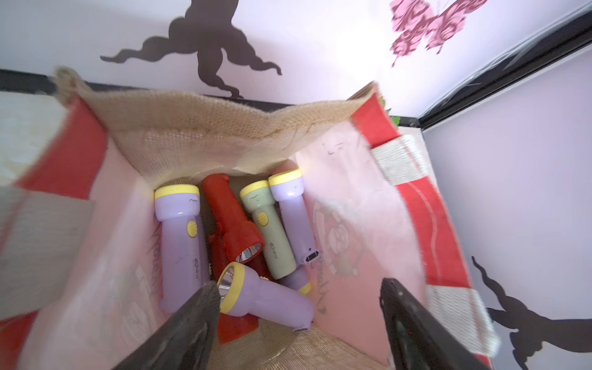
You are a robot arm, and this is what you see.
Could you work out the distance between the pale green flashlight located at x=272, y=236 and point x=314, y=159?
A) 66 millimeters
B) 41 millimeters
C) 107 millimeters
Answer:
C)
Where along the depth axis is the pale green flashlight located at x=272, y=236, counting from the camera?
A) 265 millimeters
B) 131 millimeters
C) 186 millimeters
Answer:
A)
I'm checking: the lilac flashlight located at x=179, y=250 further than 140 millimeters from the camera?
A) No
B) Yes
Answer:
B)
